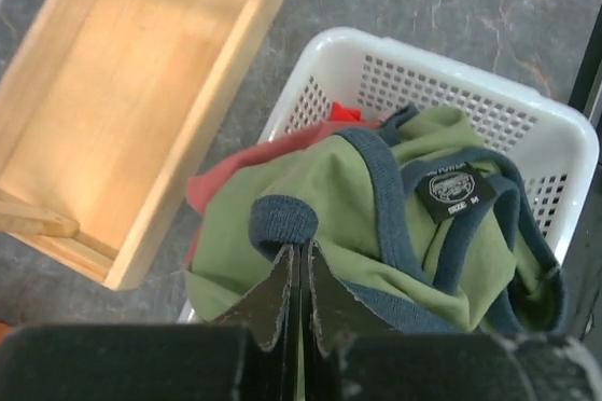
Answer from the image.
(1) Which direction must the red garment at [204, 187] be moved, horizontally, to be centred in the photograph?
Solution: right
(2) The direction from the black label to the basket at [354, 68] in the image: down or up?
Solution: up
(3) The black label is the destination. Which way should the red garment at [204, 187] be pushed: left or right?
Solution: right
(4) Compared with the basket at [354, 68], is the black label closer to the camera or farther from it?
Solution: closer
(5) For the red garment at [204, 187], the stationary target, which direction must the basket at [354, 68] be moved horizontally in the image?
Solution: left
(6) Robot gripper fingers open to 1.9cm: is the black label narrow enough to fit between them?
Solution: no
